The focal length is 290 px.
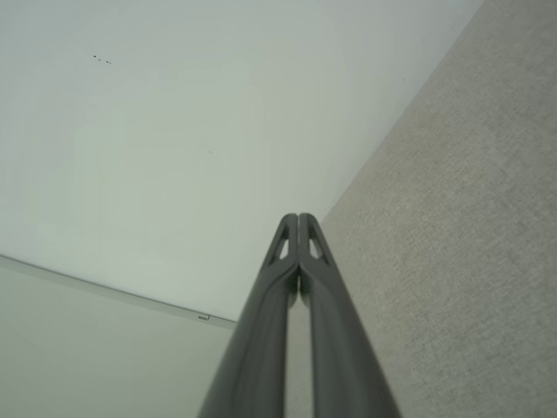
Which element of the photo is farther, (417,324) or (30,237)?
(30,237)

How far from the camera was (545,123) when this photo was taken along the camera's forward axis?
170 millimetres

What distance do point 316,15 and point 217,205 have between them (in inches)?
18.65

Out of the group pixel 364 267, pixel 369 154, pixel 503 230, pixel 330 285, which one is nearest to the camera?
pixel 330 285

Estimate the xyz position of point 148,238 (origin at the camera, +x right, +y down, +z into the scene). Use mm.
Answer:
(-376, 86, 852)

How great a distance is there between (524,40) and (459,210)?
0.152 meters

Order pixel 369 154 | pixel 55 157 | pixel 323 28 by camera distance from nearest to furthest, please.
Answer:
pixel 323 28
pixel 369 154
pixel 55 157

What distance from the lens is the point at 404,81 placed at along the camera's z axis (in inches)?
20.29

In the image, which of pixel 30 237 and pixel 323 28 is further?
pixel 30 237

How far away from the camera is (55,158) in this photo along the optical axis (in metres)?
0.727

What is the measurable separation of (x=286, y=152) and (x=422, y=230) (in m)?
0.428

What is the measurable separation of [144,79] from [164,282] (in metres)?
0.645

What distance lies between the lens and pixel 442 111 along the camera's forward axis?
28.8 centimetres

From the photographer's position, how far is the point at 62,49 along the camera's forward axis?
56.7 centimetres

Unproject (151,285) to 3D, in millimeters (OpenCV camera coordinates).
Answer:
(-425, 257, 985)

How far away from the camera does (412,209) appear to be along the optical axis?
0.268m

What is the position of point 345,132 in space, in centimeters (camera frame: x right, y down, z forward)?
(14.1, -16.0, 58.8)

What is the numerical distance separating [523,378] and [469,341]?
0.113ft

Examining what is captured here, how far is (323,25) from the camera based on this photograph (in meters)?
0.483

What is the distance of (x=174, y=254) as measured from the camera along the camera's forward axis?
2.885 feet

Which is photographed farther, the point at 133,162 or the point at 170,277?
the point at 170,277

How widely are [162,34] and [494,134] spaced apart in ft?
1.845

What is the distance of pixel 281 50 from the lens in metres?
0.514
